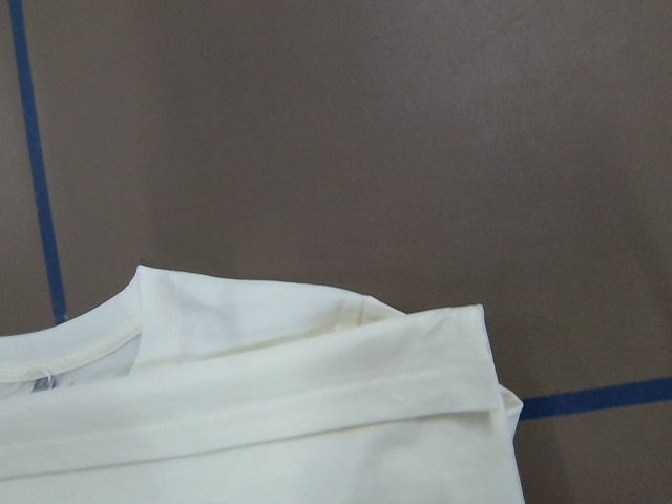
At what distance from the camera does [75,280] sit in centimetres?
29.4

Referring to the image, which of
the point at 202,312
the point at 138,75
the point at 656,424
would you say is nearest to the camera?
the point at 656,424

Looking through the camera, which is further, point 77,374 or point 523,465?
point 77,374

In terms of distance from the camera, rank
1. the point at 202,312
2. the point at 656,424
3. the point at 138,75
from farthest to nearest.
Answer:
the point at 138,75
the point at 202,312
the point at 656,424

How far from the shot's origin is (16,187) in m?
0.309

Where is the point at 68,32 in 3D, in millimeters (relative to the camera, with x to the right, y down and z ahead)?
(-171, -139, 307)

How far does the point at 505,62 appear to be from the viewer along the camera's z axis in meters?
0.241

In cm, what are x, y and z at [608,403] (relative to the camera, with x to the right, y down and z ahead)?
(12.3, 7.0, 22.1)

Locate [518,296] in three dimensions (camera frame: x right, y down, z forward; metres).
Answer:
(0.087, 0.022, 0.233)

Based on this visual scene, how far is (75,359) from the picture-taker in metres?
0.286

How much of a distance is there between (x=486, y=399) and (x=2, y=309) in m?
0.294

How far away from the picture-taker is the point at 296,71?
0.268 m

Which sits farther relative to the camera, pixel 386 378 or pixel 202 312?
pixel 202 312

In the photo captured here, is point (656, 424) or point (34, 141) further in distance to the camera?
point (34, 141)

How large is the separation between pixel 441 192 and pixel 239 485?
7.30 inches

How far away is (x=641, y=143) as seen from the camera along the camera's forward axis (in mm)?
224

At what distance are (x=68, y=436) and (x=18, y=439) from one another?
0.121 feet

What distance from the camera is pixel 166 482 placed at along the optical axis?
0.267 metres

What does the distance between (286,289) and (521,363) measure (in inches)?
4.80

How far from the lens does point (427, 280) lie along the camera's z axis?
24.3 cm

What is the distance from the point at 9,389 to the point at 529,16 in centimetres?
36.2

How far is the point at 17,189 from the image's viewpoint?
30.9 centimetres

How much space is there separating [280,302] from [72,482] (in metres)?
0.166
